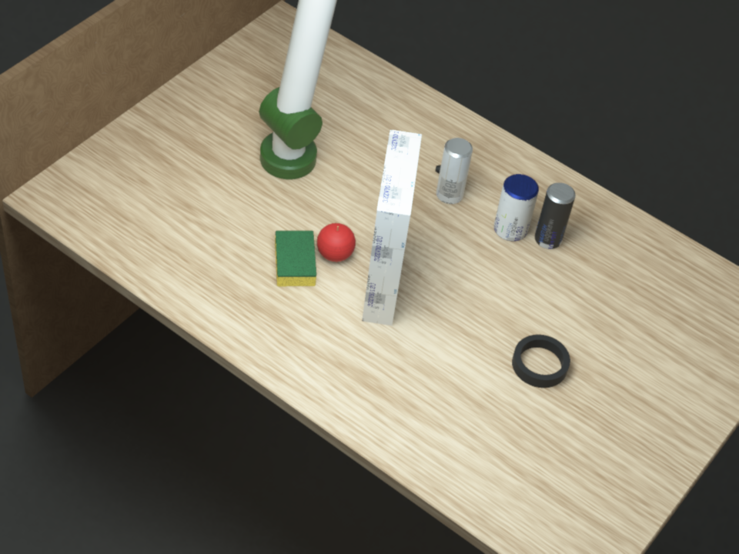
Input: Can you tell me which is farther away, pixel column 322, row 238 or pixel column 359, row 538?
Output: pixel column 359, row 538
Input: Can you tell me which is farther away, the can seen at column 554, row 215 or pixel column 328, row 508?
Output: pixel column 328, row 508
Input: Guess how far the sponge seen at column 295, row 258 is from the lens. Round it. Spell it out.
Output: two hundred forty-eight centimetres
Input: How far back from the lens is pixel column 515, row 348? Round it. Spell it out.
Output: two hundred forty-one centimetres
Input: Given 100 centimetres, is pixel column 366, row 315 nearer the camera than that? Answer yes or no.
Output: no
